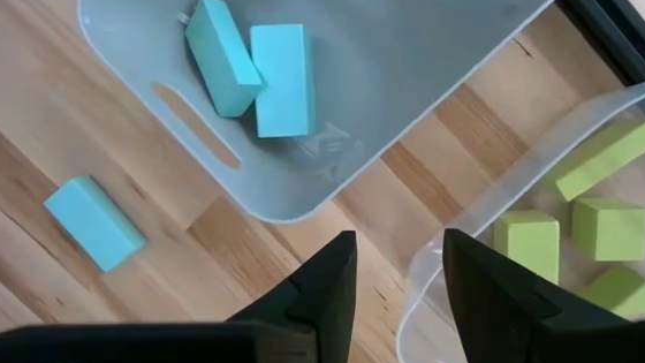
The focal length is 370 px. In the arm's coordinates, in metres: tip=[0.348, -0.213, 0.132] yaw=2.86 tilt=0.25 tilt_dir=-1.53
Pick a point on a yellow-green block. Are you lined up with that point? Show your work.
Yellow-green block: pixel (627, 138)
Spot straight below the gripper: (401, 183)
Error right in the picture ≈ 0.122 m
Error up in the picture ≈ 0.030 m
Picture right, in the arm's axes = (cos(yaw), sin(yaw)) = (cos(2.86), sin(2.86)) = (-0.961, 0.278)
Picture up, in the arm's axes = (-sin(yaw), cos(yaw)) = (-0.278, -0.961)
Move = error right · picture right + error up · picture up = 0.122 · (-0.961, 0.278) + 0.030 · (-0.278, -0.961) = (-0.126, 0.005) m
Goal = tip + move = (0.348, -0.213) + (-0.126, 0.005) = (0.222, -0.208) m
Distance to move = √((-0.126)² + 0.005²) = 0.126 m
Lined up (within 0.02 m)? 0.126 ≥ 0.02, so no
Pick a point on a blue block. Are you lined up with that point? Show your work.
Blue block: pixel (86, 212)
Spot straight below the gripper: (401, 183)
Error right in the picture ≈ -0.208 m
Error up in the picture ≈ -0.020 m
Picture right, in the arm's axes = (cos(yaw), sin(yaw)) = (cos(2.86), sin(2.86)) = (-0.961, 0.278)
Picture up, in the arm's axes = (-sin(yaw), cos(yaw)) = (-0.278, -0.961)
Move = error right · picture right + error up · picture up = -0.208 · (-0.961, 0.278) + (-0.020) · (-0.278, -0.961) = (0.205, -0.039) m
Goal = tip + move = (0.348, -0.213) + (0.205, -0.039) = (0.553, -0.252) m
Distance to move = √(0.205² + (-0.039)²) = 0.209 m
Lined up (within 0.02 m)? 0.209 ≥ 0.02, so no
